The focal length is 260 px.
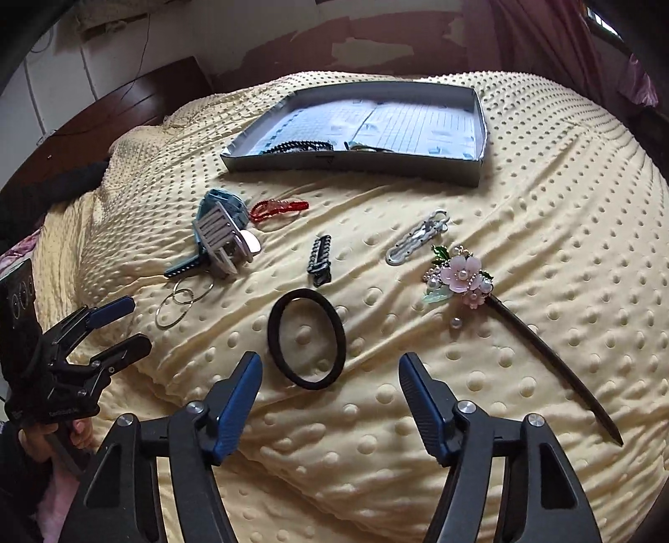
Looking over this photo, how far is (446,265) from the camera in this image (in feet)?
0.490

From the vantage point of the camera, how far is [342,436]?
12.4 cm

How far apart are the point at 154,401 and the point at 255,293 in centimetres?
17.6

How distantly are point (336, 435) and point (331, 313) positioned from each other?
68mm

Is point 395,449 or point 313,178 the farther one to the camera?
point 313,178

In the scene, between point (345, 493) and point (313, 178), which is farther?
point (313, 178)

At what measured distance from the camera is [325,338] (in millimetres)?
146

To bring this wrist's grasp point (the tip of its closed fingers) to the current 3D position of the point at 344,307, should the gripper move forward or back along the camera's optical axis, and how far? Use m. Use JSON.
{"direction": "forward", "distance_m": 0.020}

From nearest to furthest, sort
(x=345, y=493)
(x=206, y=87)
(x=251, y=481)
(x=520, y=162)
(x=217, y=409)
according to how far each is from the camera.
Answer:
(x=217, y=409) → (x=345, y=493) → (x=251, y=481) → (x=520, y=162) → (x=206, y=87)

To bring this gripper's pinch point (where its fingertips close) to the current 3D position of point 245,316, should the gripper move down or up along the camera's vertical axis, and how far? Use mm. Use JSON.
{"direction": "up", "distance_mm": 20}

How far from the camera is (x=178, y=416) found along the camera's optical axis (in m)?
0.067

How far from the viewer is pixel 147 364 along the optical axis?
18.9 centimetres

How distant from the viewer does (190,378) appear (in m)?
0.159

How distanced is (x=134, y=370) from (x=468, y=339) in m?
0.335

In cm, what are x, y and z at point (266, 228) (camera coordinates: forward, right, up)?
(23.6, -6.1, 6.0)

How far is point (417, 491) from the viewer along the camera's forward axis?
0.309 ft

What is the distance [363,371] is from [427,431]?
6.4 cm

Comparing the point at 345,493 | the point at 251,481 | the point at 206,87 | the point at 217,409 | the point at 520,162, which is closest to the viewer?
the point at 217,409

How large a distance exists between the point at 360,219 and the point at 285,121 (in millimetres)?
318

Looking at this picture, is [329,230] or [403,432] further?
[329,230]

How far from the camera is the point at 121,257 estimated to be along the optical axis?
0.836ft

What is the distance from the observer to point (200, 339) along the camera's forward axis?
167 millimetres

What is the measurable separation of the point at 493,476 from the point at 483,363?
0.206ft

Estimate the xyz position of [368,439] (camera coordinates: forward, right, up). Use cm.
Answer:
(11.8, 2.0, -7.8)

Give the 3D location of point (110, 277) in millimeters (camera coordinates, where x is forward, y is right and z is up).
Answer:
(246, -289, 17)

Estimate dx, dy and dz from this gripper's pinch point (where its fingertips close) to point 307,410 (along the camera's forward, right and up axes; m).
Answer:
(0.005, -0.014, -0.031)

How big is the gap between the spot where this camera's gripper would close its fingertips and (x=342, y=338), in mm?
15
